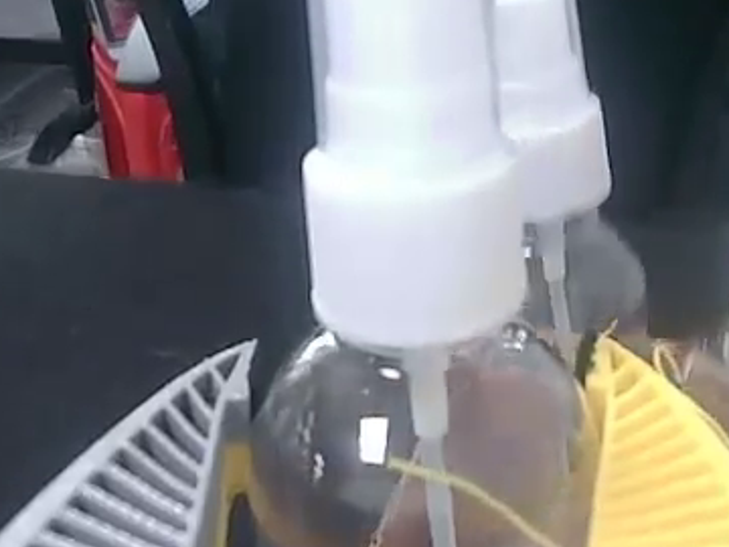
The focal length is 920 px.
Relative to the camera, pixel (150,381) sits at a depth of 307 mm.
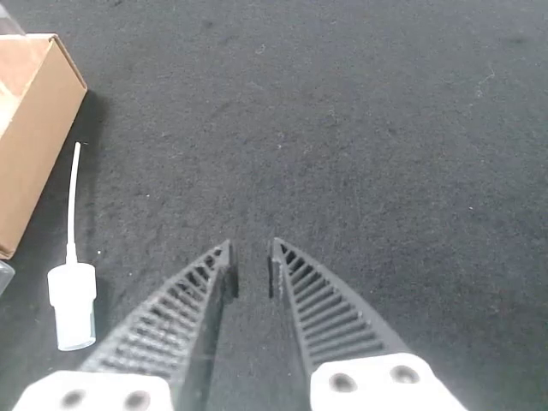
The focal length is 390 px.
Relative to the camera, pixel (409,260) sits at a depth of 215 mm.
